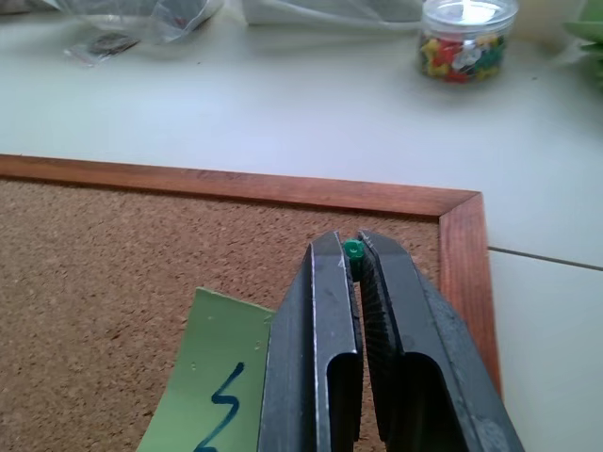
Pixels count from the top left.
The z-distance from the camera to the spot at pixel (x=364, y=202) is 17.2 centimeters.
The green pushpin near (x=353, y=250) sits 8.8 centimeters from the camera.
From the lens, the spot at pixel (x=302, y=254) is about 15.8 centimeters away.
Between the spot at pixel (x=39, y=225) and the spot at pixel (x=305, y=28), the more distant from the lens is the spot at pixel (x=305, y=28).
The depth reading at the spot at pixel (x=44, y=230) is 18.3 centimeters.
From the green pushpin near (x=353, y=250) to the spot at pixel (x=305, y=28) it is 31.1 centimeters.
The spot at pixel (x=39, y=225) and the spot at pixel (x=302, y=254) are 13.6 centimeters apart.
